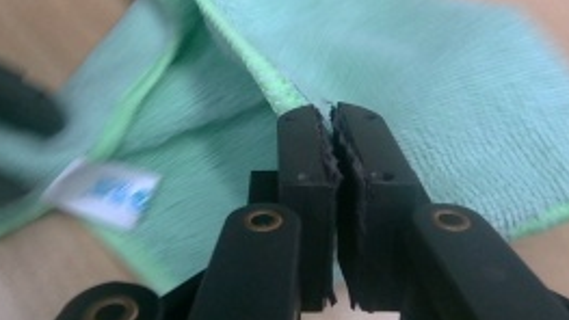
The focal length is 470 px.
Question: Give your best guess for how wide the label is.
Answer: 22mm

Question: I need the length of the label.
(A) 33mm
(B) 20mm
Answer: A

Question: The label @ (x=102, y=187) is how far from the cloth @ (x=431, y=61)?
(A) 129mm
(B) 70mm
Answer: A

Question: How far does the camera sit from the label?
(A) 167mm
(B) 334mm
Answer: A

